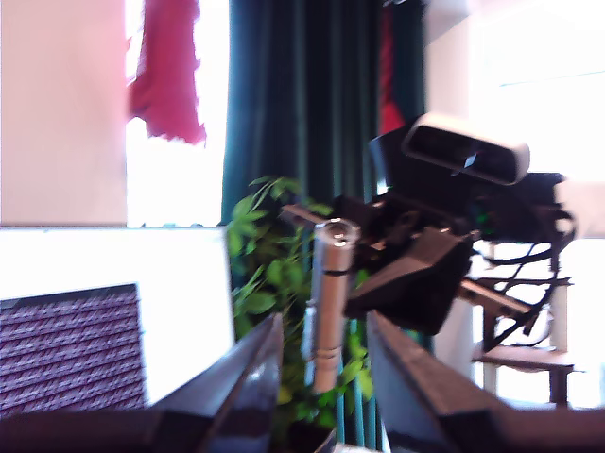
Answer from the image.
Which object has the greater depth, pixel [504, 36] or pixel [354, 420]?
Pixel [504, 36]
Am I right that pixel [363, 214] is closer to the camera than pixel [588, 109], or not? Reply YES or NO.
YES
Estimate the real-world distance between pixel [588, 109] and pixel [116, 366].
111.7 inches
